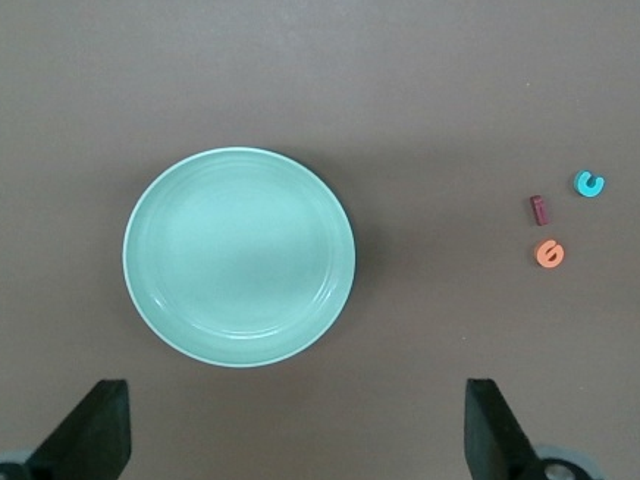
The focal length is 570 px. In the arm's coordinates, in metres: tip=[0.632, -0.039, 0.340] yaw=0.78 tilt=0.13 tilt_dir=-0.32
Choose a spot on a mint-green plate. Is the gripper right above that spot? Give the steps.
Mint-green plate: at (240, 251)
Going straight down, the gripper lands at: (300, 173)
Offset right in the picture ≈ -0.055 m
Offset up in the picture ≈ -0.072 m
Picture right, in the arm's axes = (cos(yaw), sin(yaw)) = (cos(0.78), sin(0.78)) = (0.711, 0.703)
Picture up, in the arm's axes = (-sin(yaw), cos(yaw)) = (-0.703, 0.711)
Move = offset right × picture right + offset up × picture up = -0.055 × (0.711, 0.703) + (-0.072) × (-0.703, 0.711) = (0.012, -0.090) m
Target = tip + move = (0.632, -0.039) + (0.012, -0.090) = (0.644, -0.129) m
Length of the move = √(0.012² + (-0.090)²) = 0.091 m
Lined up (within 0.02 m)? 0.091 ≥ 0.02, so no
